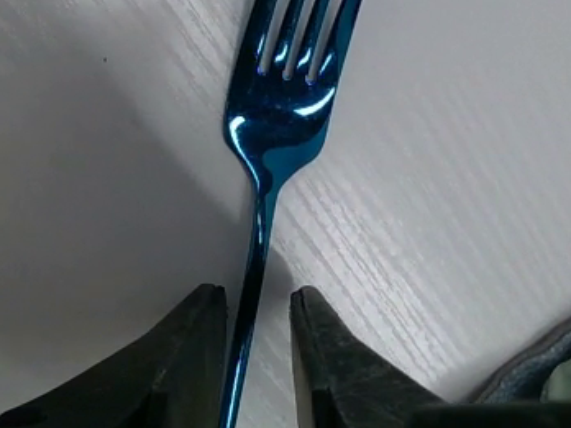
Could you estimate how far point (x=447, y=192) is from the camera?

0.155 m

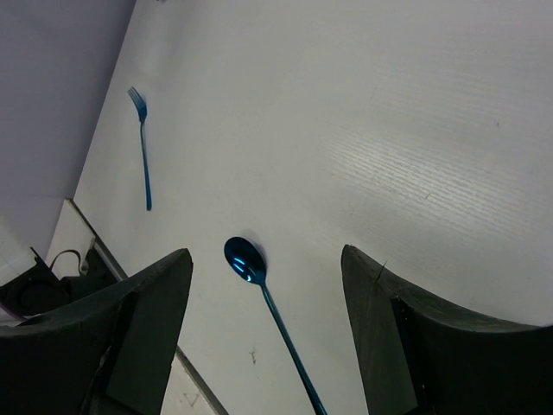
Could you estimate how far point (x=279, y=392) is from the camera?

0.316 m

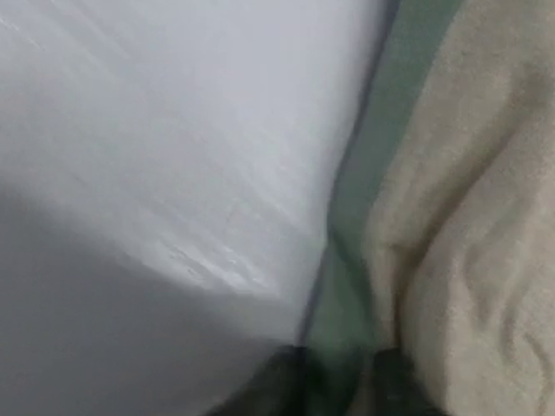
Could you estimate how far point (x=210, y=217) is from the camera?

0.137 m

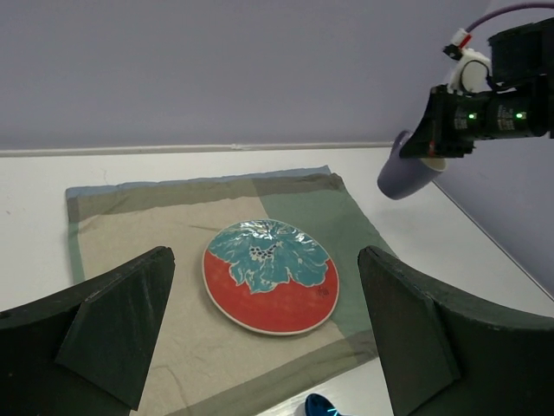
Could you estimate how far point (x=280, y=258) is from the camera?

0.557 m

